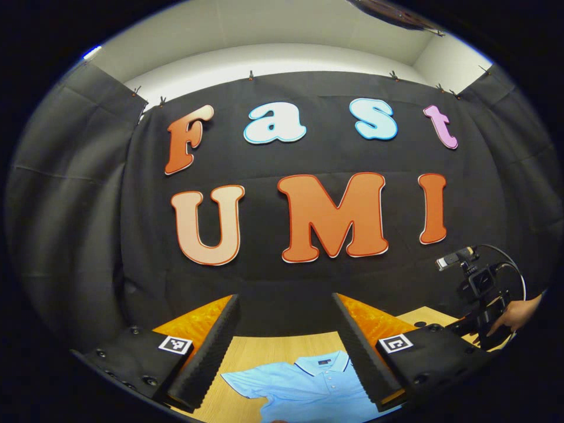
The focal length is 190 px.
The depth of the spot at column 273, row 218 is 24.5in.
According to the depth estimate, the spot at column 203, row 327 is 3.4in from the camera.
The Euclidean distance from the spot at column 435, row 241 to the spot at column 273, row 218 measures 26.4in.
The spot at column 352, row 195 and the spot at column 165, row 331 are 24.6in apart.
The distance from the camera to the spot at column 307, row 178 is 24.3in.
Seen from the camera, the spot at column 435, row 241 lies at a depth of 22.7in.
